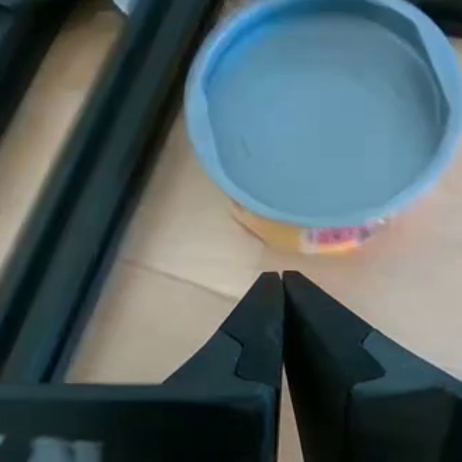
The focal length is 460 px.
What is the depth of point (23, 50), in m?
0.15
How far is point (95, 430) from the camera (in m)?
0.04
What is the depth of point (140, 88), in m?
0.13
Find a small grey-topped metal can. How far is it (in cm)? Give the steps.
Position in the image: (324, 83)
Opposite edges: (223, 188), (431, 23)
Size in the image = sqrt((431 - 223)^2 + (188 - 23)^2) = 265 px
Real size ≈ 6.4 cm
Depth = focal length * real size / size in the image = 460 * 6.4 / 265 = 11.1 cm
